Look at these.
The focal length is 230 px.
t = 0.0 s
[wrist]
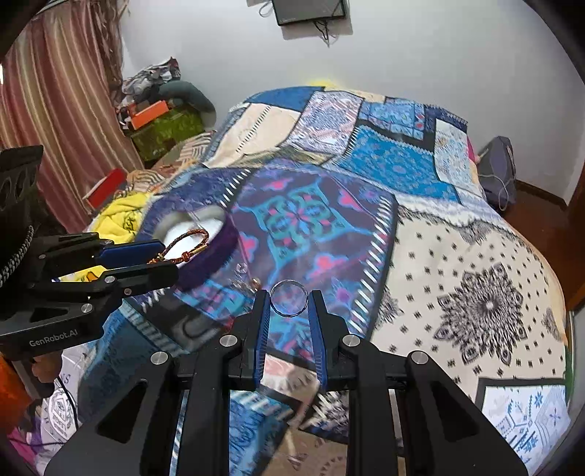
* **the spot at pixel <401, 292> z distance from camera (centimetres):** 19
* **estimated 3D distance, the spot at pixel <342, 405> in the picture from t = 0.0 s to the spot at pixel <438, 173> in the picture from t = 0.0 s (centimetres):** 51
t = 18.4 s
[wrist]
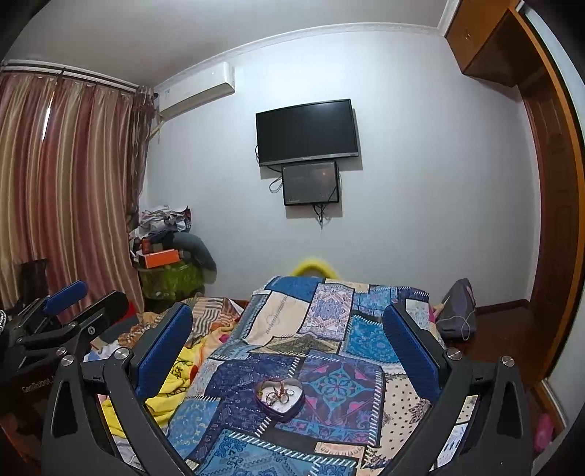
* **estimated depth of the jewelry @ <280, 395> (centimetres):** 37
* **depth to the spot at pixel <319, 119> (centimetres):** 141
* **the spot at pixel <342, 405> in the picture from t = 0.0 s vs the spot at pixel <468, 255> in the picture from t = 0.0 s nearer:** spot at pixel <342, 405> in the picture from t = 0.0 s
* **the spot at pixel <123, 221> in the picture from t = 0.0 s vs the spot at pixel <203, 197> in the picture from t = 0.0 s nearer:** spot at pixel <203, 197> in the picture from t = 0.0 s
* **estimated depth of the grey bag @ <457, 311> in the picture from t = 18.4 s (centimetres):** 115
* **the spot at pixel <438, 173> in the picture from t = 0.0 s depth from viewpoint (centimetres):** 42
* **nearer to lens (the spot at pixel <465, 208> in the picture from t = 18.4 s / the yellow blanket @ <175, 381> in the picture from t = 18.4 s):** yellow blanket @ <175, 381> in the picture from t = 18.4 s
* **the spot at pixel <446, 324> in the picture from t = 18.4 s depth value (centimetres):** 115
